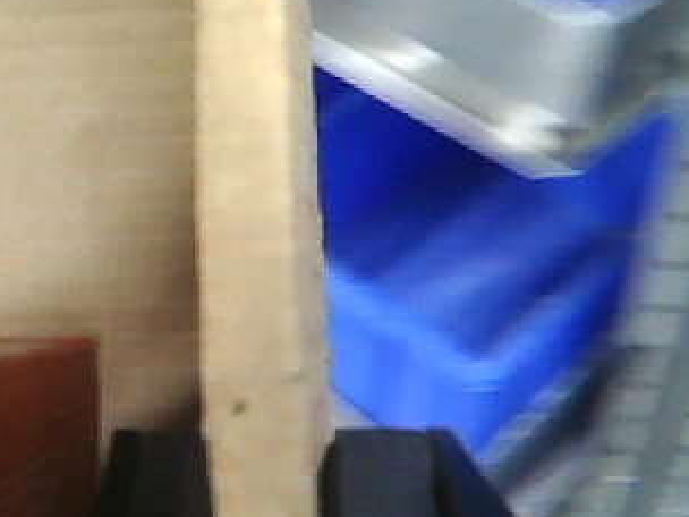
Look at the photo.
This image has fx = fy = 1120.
[request] Need to know if the point at x=148, y=162 is further from the camera than the point at x=84, y=468.
A) No B) Yes
[reply] B) Yes
[request] What distance is the point at x=53, y=377 from the camera at?
A) 9.0 centimetres B) 27.7 centimetres C) 13.1 centimetres D) 19.0 centimetres
[reply] D) 19.0 centimetres
[request] Does the point at x=291, y=427 fall at a range of less than 4 centimetres from the camera?
A) Yes B) No
[reply] B) No
